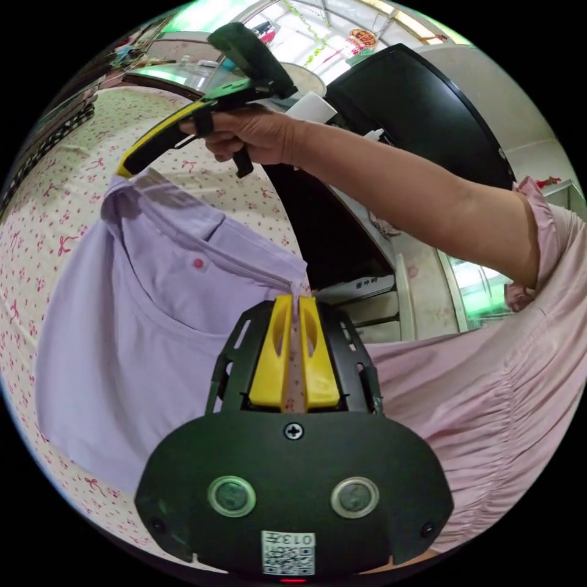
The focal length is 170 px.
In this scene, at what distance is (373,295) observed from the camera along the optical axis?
0.809 m

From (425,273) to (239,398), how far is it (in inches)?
36.48

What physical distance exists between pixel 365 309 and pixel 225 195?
0.772 meters

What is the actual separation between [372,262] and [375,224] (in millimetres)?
177

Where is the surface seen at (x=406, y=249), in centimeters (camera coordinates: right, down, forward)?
(61.2, -26.8, 81.2)

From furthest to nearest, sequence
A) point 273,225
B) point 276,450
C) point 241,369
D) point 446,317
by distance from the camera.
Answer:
1. point 446,317
2. point 273,225
3. point 241,369
4. point 276,450

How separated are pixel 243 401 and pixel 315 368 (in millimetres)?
35

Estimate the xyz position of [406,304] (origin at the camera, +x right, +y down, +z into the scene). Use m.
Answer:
(0.479, 0.025, 0.652)

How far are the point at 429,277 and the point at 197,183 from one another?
3.050 ft

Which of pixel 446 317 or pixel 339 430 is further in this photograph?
pixel 446 317

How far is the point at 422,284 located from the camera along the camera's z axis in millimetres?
690

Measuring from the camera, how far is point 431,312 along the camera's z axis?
612 mm

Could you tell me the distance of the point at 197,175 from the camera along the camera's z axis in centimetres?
22.8

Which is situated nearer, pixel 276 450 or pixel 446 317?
pixel 276 450

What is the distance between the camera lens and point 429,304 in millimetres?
632

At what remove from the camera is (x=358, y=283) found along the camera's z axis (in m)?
0.913

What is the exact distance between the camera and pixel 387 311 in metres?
0.724

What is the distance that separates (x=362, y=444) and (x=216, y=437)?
0.047m

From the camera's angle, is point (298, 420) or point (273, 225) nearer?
point (298, 420)

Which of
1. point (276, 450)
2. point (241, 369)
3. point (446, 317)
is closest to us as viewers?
point (276, 450)

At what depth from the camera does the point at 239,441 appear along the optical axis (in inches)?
1.63

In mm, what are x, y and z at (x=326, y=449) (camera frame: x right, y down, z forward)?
(9, 46, 40)

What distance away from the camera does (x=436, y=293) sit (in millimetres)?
621
